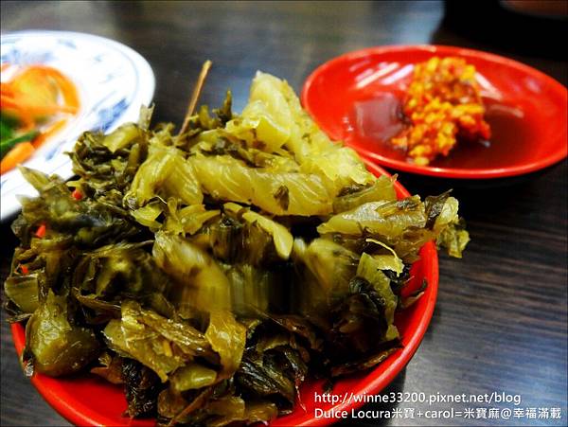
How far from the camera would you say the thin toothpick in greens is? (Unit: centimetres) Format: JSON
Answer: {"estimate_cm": 23}
